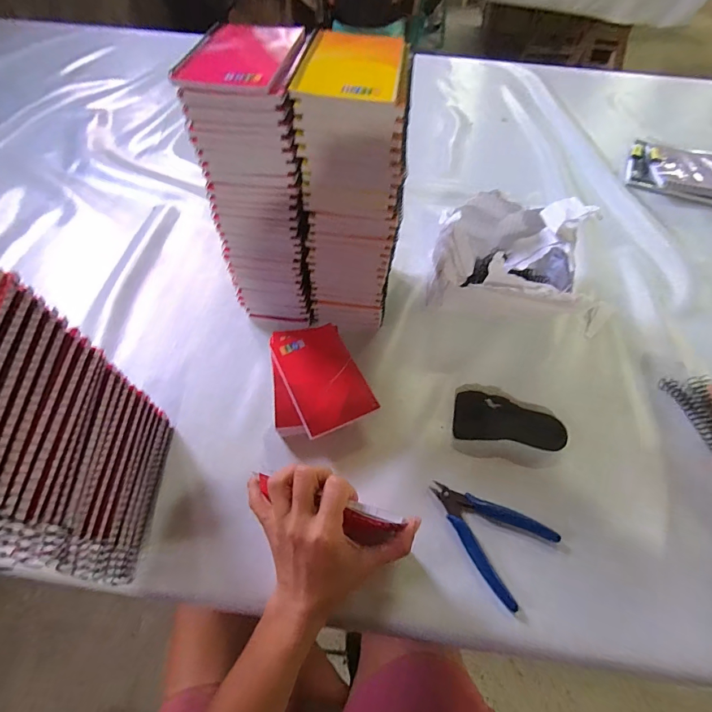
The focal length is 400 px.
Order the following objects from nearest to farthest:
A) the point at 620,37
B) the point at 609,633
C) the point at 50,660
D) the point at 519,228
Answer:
the point at 609,633
the point at 519,228
the point at 50,660
the point at 620,37

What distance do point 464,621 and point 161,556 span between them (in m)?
0.282

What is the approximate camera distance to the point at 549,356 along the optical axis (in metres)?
0.522

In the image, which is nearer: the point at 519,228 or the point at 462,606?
the point at 462,606

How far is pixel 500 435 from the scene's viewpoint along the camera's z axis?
17.58 inches

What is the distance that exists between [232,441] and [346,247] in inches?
9.64

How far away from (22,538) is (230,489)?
0.187 m

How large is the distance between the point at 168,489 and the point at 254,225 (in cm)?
28.5

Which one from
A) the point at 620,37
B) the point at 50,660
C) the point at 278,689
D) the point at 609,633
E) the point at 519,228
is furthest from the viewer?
the point at 620,37

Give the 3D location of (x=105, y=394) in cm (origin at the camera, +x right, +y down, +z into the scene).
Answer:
(-20.6, 3.1, 33.1)

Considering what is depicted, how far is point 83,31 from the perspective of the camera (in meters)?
1.056

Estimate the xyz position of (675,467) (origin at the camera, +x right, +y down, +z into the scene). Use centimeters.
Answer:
(34.1, 11.9, 42.8)

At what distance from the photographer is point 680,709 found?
898 mm

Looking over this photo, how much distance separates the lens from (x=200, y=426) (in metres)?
0.445

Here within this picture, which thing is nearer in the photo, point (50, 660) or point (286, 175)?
point (286, 175)

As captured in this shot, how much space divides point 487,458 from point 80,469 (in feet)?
1.226

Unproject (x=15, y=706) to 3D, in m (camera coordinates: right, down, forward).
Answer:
(-0.762, 0.783, 0.897)

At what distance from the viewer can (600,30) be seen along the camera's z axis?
1965 millimetres

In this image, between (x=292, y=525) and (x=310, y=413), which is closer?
(x=292, y=525)

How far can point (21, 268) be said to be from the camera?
0.562 metres

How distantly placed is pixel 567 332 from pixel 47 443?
0.567m

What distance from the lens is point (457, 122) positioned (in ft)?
2.901

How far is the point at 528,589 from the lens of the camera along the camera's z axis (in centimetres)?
36.3
